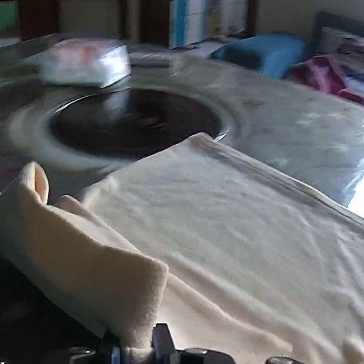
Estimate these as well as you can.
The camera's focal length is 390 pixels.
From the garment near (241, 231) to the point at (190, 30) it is 354 cm.
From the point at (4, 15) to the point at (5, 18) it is 3 cm.
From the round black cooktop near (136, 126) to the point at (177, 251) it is 26 cm.
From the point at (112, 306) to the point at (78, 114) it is 43 cm.
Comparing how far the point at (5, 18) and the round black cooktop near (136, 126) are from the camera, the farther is the point at (5, 18).
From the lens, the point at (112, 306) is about 15 cm away.
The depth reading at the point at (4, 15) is 367 cm.
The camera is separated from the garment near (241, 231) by 33 cm.
